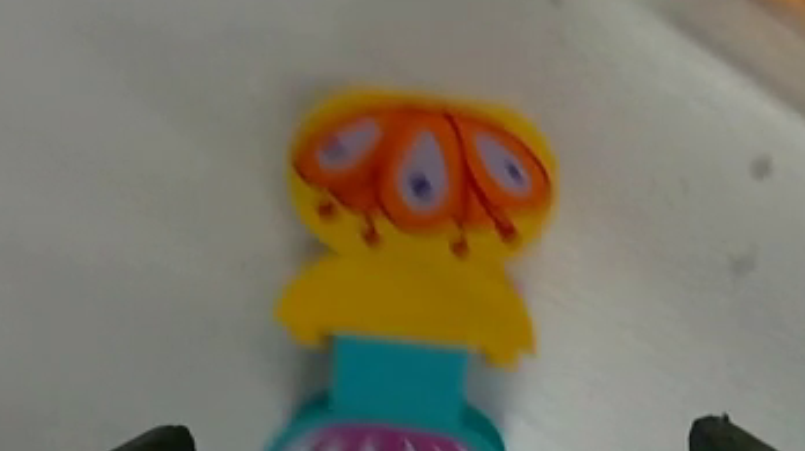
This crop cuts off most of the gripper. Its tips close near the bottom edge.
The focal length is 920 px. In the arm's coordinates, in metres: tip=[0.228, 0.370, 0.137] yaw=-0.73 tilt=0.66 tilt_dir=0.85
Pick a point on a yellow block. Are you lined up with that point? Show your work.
Yellow block: pixel (357, 294)
Spot straight below the gripper: (453, 339)
Gap right in the picture ≈ -0.023 m
Gap up in the picture ≈ 0.010 m
Picture right, in the arm's axes = (cos(yaw), sin(yaw)) = (cos(-0.73), sin(-0.73)) = (0.745, -0.667)
Picture up, in the arm's axes = (-sin(yaw), cos(yaw)) = (0.667, 0.745)
Move = gap right × picture right + gap up × picture up = -0.023 × (0.745, -0.667) + 0.010 × (0.667, 0.745) = (-0.010, 0.023) m
New position = tip + move = (0.228, 0.370) + (-0.010, 0.023) = (0.218, 0.393) m
Length of the move = √((-0.010)² + 0.023²) = 0.025 m
Lined up (within 0.02 m)? 0.025 ≥ 0.02, so no
